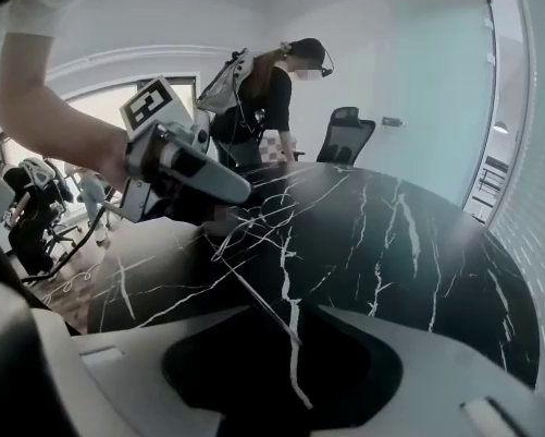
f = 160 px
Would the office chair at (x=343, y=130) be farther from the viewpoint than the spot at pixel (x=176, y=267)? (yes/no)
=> Yes.
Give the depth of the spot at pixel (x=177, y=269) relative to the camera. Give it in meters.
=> Approx. 0.167 m.
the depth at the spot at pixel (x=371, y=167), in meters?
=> Approx. 1.528 m.
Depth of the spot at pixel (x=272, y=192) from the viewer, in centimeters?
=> Approx. 35.6 cm.
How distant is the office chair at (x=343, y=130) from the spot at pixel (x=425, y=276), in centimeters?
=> Approx. 160.3 cm.
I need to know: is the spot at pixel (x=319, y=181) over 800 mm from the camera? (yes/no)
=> No.
